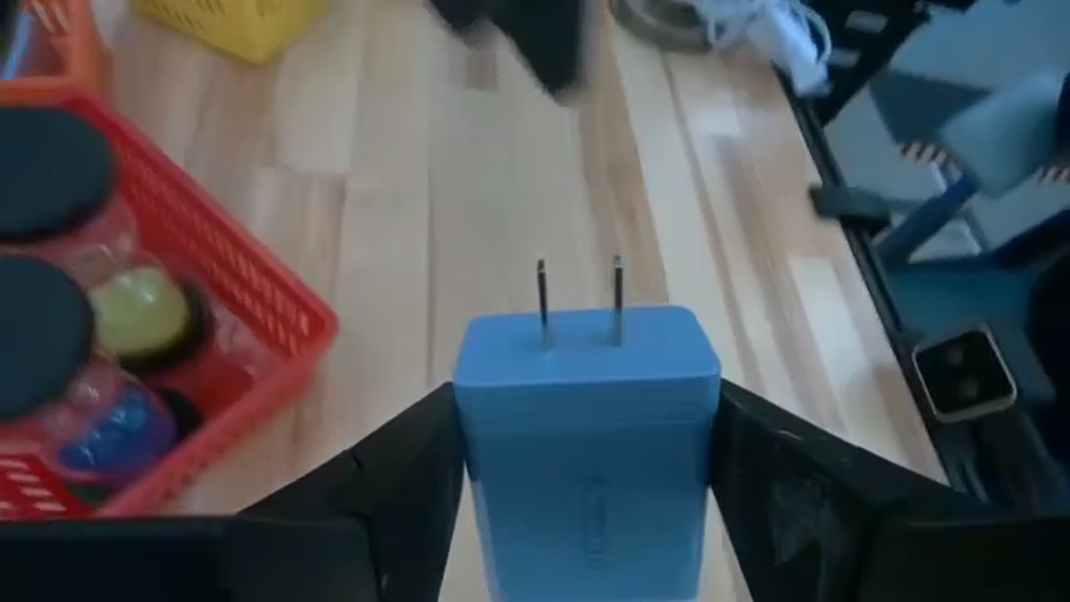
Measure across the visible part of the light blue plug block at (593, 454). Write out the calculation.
Actual span ~ 4.2 cm
Endpoints: (467, 454), (708, 454)
Apparent span = 708 - 467 = 241 px
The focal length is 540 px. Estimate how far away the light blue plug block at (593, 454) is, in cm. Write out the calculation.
Depth = focal length * actual span / apparent span = 540 * 4.2 / 241 = 9.4 cm
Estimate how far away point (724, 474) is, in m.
0.092
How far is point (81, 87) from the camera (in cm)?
21.5
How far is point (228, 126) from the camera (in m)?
0.290
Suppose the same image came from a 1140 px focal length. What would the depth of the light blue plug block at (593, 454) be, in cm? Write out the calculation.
Depth = focal length * actual span / apparent span = 1140 * 4.2 / 241 = 19.9 cm
